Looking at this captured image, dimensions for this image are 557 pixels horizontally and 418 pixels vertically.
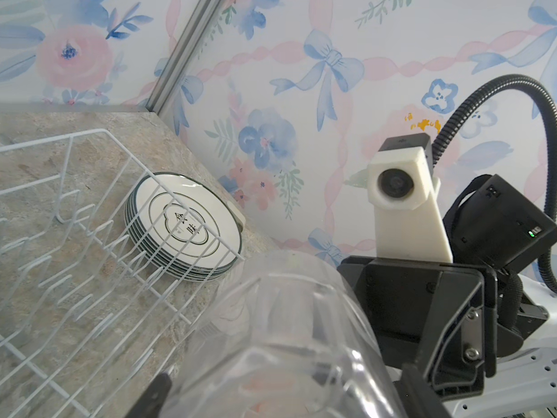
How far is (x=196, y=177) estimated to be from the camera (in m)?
0.693

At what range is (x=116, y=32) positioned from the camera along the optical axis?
570 millimetres

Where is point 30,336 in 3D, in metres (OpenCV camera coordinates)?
(-0.254, 0.122, 0.307)

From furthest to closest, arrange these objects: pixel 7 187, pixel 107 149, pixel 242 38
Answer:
pixel 242 38 → pixel 107 149 → pixel 7 187

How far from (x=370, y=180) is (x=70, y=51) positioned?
0.584 m

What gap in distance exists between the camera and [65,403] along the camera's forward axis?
27.5cm

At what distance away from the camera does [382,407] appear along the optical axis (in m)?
0.071

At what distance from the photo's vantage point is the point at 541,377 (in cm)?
38.2

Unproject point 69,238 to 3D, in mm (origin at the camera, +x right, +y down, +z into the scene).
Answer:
(-277, 37, 401)

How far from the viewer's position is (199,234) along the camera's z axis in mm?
530

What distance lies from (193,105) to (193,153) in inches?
4.57

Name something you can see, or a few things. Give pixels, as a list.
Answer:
- plates (181, 227)

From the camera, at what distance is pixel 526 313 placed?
28.6 centimetres

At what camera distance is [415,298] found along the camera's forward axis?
19.9 centimetres

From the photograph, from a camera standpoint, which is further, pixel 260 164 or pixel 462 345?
pixel 260 164

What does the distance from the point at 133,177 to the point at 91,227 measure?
0.147m

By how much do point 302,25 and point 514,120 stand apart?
1.483ft

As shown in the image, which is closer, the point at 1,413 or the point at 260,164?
the point at 1,413
